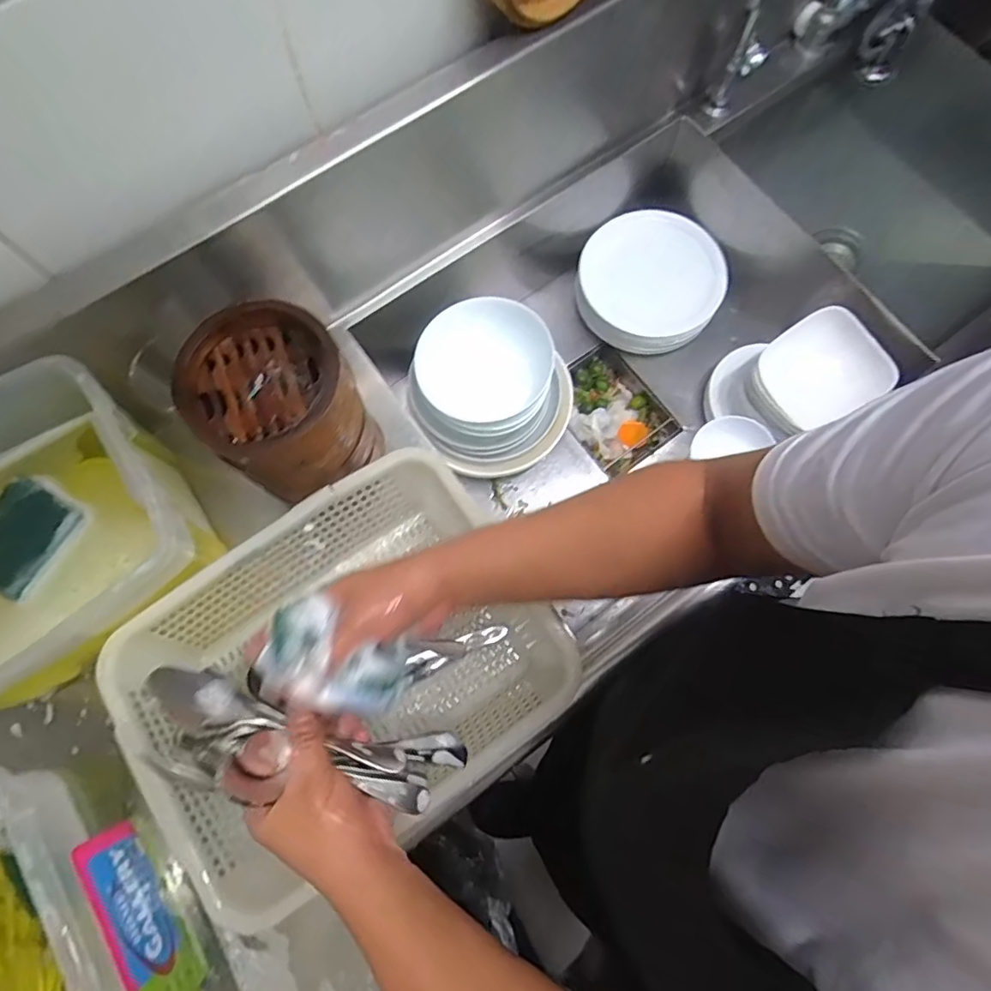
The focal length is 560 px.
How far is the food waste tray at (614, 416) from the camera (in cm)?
96.5
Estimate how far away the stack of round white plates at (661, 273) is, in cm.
92.4
